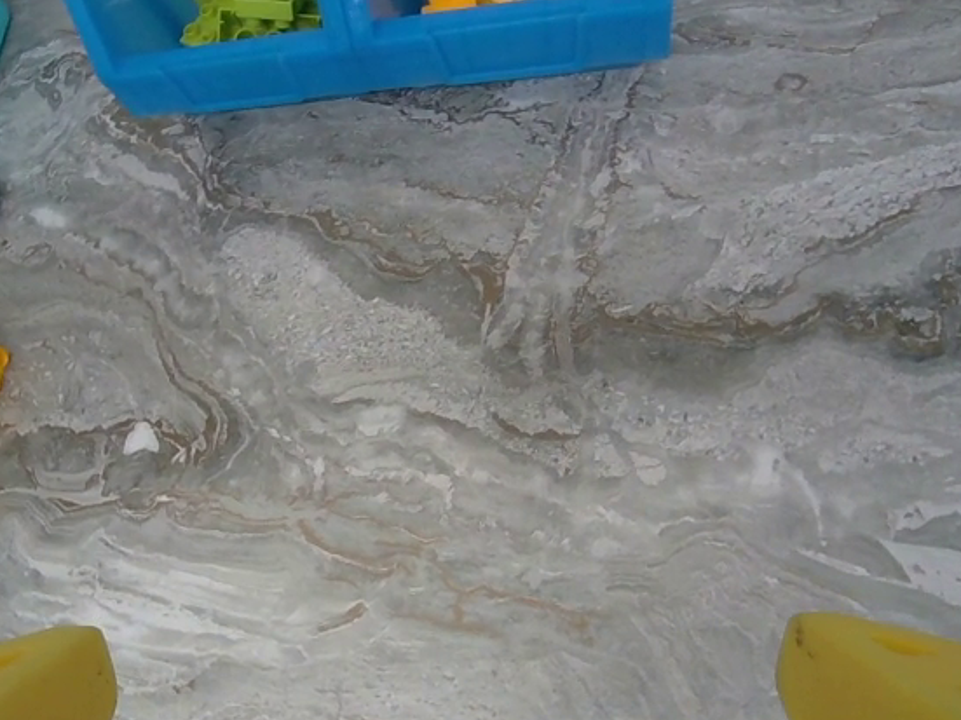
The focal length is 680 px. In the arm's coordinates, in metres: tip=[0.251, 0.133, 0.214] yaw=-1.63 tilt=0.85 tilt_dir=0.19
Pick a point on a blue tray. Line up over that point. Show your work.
Blue tray: pixel (375, 44)
Where the gripper would land: (579, 658)
Offset right in the picture ≈ -0.068 m
Offset up in the picture ≈ 0.284 m
Picture right, in the arm's axes = (cos(yaw), sin(yaw)) = (cos(-1.63), sin(-1.63)) = (-0.059, -0.998)
Picture up, in the arm's axes = (-sin(yaw), cos(yaw)) = (0.998, -0.059)
Move = offset right * picture right + offset up * picture up = -0.068 * (-0.059, -0.998) + 0.284 * (0.998, -0.059) = (0.287, 0.051) m
Target = tip + move = (0.251, 0.133) + (0.287, 0.051) = (0.538, 0.184) m
Length of the move = sqrt(0.287^2 + 0.051^2) = 0.291 m
Lined up before moving (within 0.02 m)? 0.291 >= 0.02, so no
